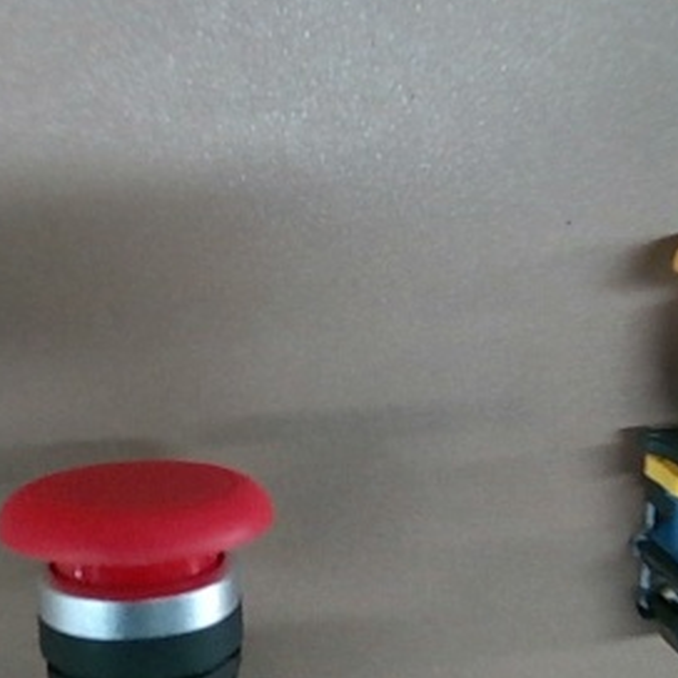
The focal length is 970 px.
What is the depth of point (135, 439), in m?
0.173
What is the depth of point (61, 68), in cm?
15.6
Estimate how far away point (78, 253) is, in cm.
16.4
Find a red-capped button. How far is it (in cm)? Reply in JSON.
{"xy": [130, 529], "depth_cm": 12.7}
